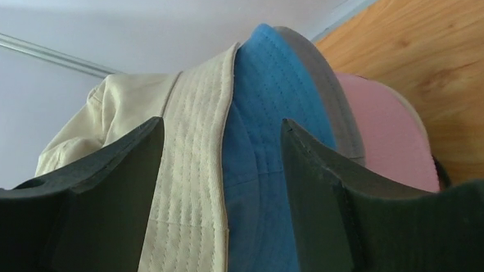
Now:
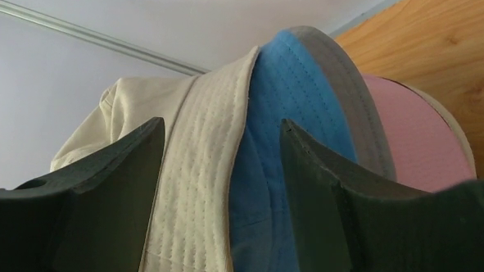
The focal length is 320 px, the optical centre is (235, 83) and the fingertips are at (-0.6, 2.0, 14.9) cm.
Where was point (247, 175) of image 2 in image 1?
[236, 140]
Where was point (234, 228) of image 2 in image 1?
[226, 186]
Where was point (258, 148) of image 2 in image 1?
[243, 119]
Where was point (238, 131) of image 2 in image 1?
[227, 101]
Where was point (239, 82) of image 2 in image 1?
[224, 63]
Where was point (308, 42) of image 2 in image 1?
[283, 31]
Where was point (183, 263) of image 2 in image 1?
[180, 223]
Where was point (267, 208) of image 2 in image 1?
[254, 170]
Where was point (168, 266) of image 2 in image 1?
[165, 229]
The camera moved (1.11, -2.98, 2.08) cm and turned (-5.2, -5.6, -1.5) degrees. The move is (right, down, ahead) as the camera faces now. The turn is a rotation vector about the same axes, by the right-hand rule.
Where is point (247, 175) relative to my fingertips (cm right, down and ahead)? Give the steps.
Same point in image 1: (236, 140)
Lens distortion: small
With the camera's turn undone = (236, 140) rotated by (5.2, 5.6, 1.5) degrees = (266, 111)
Shift in y = 111 − 175 = -64 px
Pixels from centre = 111 − 83 = 28 px
Depth = (focal length × move down − pixels from centre × move ahead) ÷ shift = (320 × (-2.98) − 28 × 2.08) ÷ (-64) = (-953.6 − 58.24) ÷ (-64) = -1011.84 ÷ (-64) = 15.8 cm
Right of the camera = (x − centre x) × depth ÷ focal length = (247 − 235) × 15.8 ÷ 320 = 0.6 cm
Down from the camera = (y − centre y) × depth ÷ focal length = (175 − 83) × 15.8 ÷ 320 = 4.5 cm
Offset = (right, down, depth) − fingertips = (0.6, 4.5, 15.8) − (-0.6, 2.0, 14.9) = (1.2, 2.5, 0.9) cm
Between the fingers? no
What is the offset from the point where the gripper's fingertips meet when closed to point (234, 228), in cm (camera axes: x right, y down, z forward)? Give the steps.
Same point in image 1: (226, 186)
Lens distortion: small
With the camera's turn undone = (226, 186) rotated by (5.2, 5.6, 1.5) degrees = (255, 155)
Shift in y = 155 − 228 = -73 px
Pixels from centre = 155 − 83 = 72 px
Depth = (focal length × move down − pixels from centre × move ahead) ÷ shift = (320 × (-2.98) − 72 × 2.08) ÷ (-73) = (-953.6 − 149.76) ÷ (-73) = -1103.36 ÷ (-73) = 15.1 cm
Right of the camera = (x − centre x) × depth ÷ focal length = (234 − 235) × 15.1 ÷ 320 = 0.0 cm
Down from the camera = (y − centre y) × depth ÷ focal length = (228 − 83) × 15.1 ÷ 320 = 6.8 cm
Offset = (right, down, depth) − fingertips = (0.0, 6.8, 15.1) − (-0.6, 2.0, 14.9) = (0.6, 4.8, 0.2) cm
Between the fingers? no
